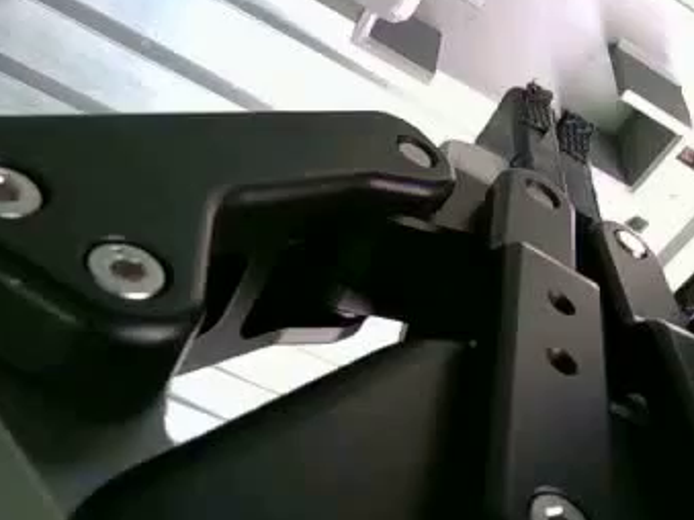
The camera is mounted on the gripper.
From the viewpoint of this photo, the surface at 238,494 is 6.7 centimeters away.
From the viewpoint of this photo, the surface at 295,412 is 7.8 centimeters away.
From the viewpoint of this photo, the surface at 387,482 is 7.5 centimeters away.
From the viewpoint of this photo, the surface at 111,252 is 7.9 centimeters away.
